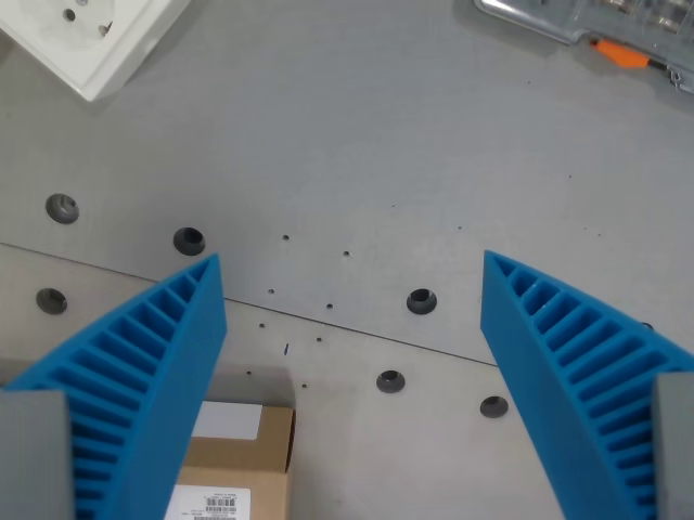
Kindly provide the distance between the surface at [170, 60] and the surface at [509, 30]. A rough figure will do. Tell me briefly.
About 0.17 m, straight-line.
What's the depth to the surface at [517, 468]? A rough figure will do. Tell me briefly.
Looks like 0.45 m.
Which one's nearer, the surface at [509, 30] or the surface at [624, 295]? Tell me briefly.
the surface at [509, 30]
i need the depth for the surface at [170, 60]
A rough figure will do. Answer in a sentence.
It's roughly 0.33 m from the lens.
Say the depth of the surface at [222, 466]. A rough figure will do. Answer in a sentence.
The camera is 0.37 m from the surface at [222, 466].
Estimate the camera's range to the surface at [51, 259]. A rough figure will do. Tell me briefly.
0.38 m, roughly.
